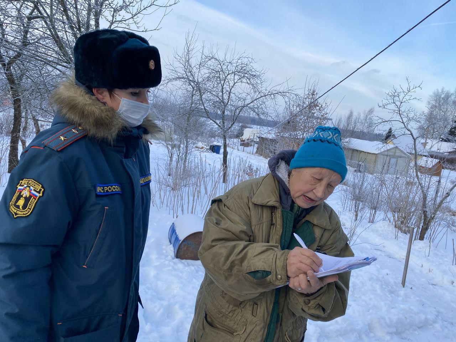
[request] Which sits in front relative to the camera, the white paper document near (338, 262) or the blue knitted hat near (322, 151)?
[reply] the white paper document
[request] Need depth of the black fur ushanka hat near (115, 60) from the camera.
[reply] 116.6 cm
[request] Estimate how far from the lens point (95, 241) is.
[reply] 108.7 cm
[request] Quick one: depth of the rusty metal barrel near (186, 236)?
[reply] 342.8 cm
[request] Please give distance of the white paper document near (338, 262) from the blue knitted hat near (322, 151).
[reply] 43.3 cm
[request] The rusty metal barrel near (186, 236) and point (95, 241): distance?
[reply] 238.4 cm
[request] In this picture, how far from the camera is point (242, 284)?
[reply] 115.8 cm
